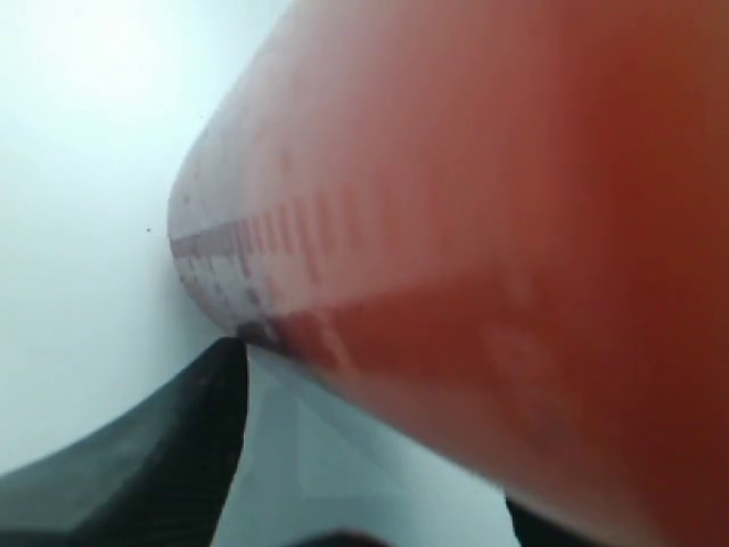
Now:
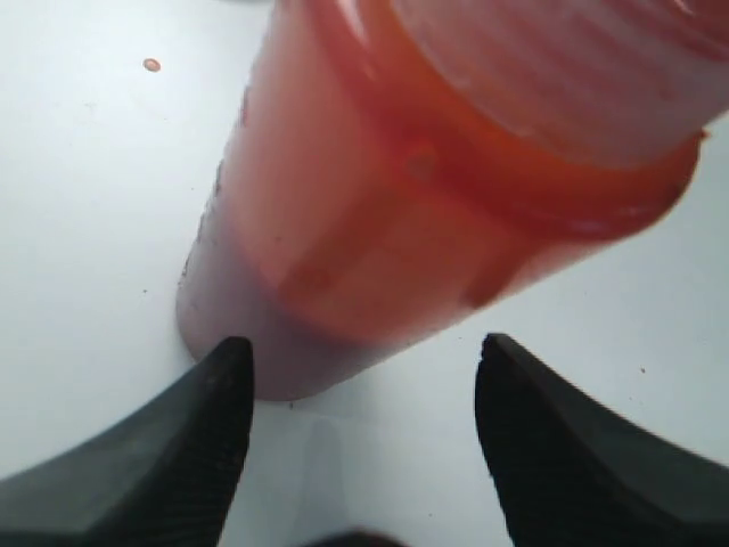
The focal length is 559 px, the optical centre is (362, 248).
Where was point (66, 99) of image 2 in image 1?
[47, 17]
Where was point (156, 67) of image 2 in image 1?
out of view
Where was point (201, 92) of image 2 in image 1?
[202, 20]
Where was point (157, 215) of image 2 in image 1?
[155, 154]
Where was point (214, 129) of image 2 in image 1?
[218, 61]
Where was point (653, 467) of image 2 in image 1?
on the gripper
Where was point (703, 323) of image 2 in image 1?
out of view
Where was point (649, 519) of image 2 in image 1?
on the gripper
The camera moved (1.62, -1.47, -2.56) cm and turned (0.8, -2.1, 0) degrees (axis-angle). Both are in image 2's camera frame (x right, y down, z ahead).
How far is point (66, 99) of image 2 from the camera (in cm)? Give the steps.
In image 1: (47, 17)
Lens distortion: small
Corrected for the turn = (47, 17) rotated by (-0.8, 2.1, 0) degrees = (75, 30)
Parallax in y = 30 − 99 = -69 px
Pixels from centre = 30 − 248 = -218 px
Depth = (focal length × move down − pixels from centre × move ahead) ÷ parallax = (559 × (-1.47) − (-218) × (-2.56)) ÷ (-69) = (-821.73 − 558.08) ÷ (-69) = -1379.81 ÷ (-69) = 20.0 cm
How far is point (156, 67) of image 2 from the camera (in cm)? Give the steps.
In image 1: out of view, so can't triangulate
Estimated depth ≈ 22.4 cm
